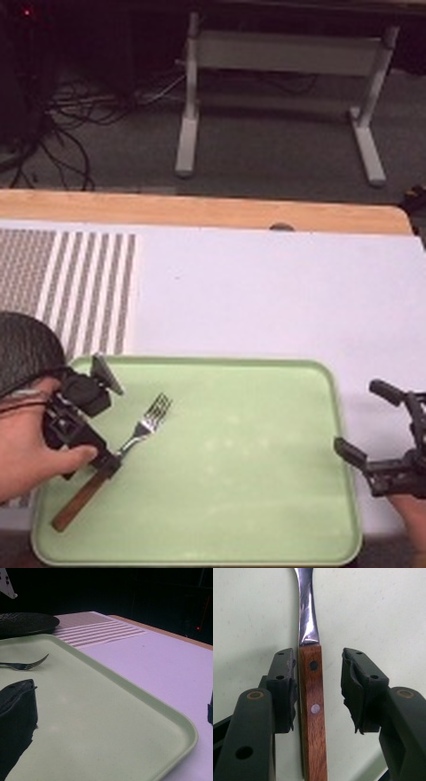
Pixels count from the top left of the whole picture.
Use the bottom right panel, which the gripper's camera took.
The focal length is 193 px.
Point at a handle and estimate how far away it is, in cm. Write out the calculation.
Pixel: (312, 701)
Edges: (301, 713), (323, 712)
Size in the image = √((323 − 301)² + (713 − 712)²) = 22 px
Actual size ≈ 1.2 cm
Depth = focal length × actual size / size in the image = 193 × 1.2 / 22 = 10.5 cm
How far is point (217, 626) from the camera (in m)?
0.096
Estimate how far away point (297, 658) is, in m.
0.105
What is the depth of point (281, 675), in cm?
7.5
